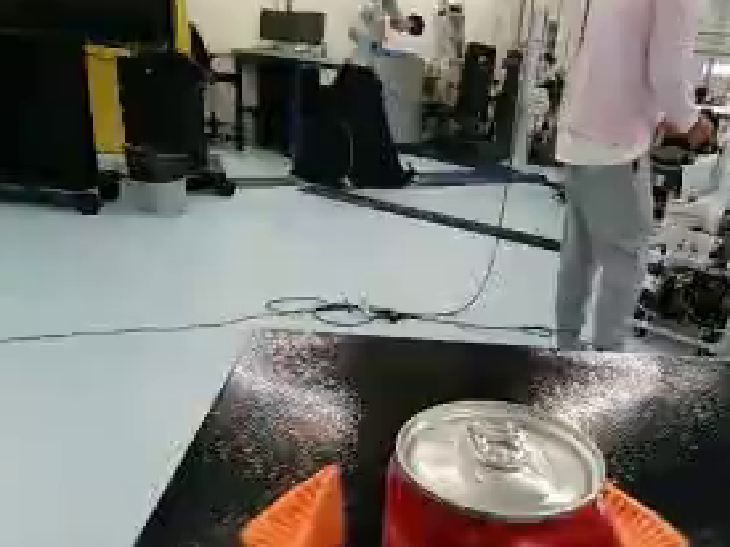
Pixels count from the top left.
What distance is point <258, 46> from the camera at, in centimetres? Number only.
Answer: 732
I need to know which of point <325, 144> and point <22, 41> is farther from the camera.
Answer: point <325, 144>
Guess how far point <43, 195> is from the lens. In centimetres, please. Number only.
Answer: 463
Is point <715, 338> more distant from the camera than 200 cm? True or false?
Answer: true
